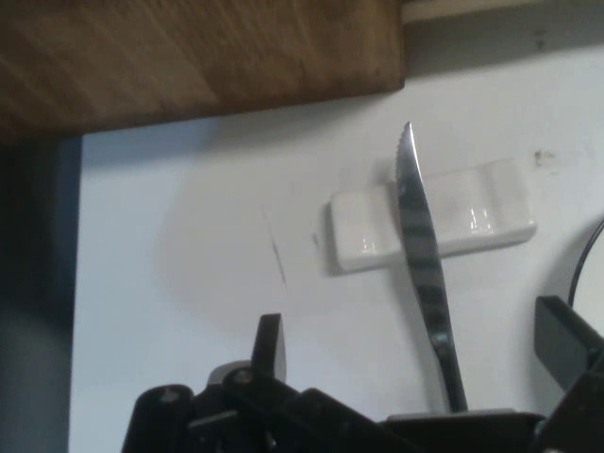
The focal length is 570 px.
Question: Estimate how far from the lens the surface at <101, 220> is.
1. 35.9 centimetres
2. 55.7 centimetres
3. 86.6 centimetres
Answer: 1. 35.9 centimetres

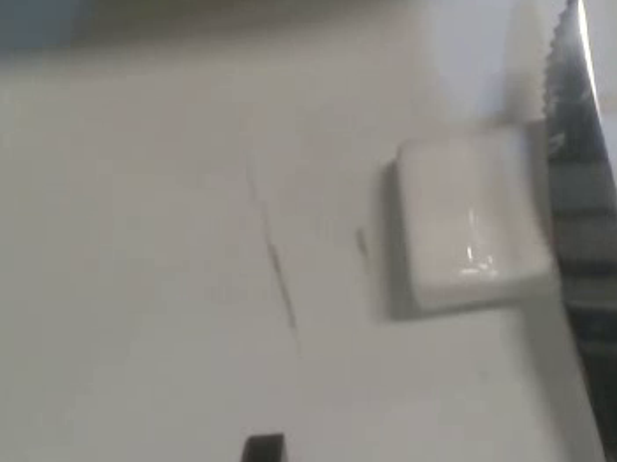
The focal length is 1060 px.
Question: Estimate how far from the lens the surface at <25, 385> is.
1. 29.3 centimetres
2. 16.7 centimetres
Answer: 1. 29.3 centimetres

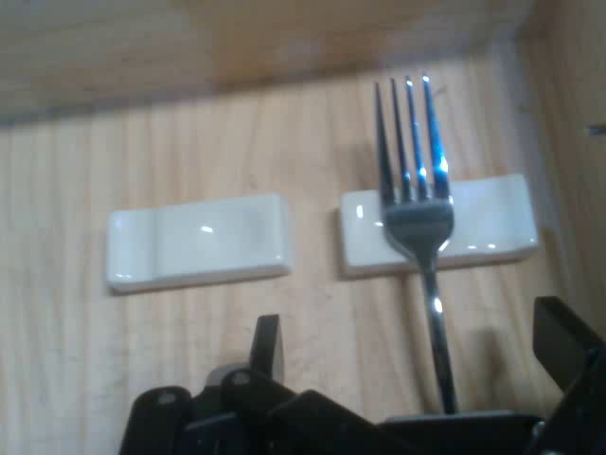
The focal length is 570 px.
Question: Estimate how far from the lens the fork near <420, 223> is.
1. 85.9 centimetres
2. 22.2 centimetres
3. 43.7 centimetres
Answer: 2. 22.2 centimetres

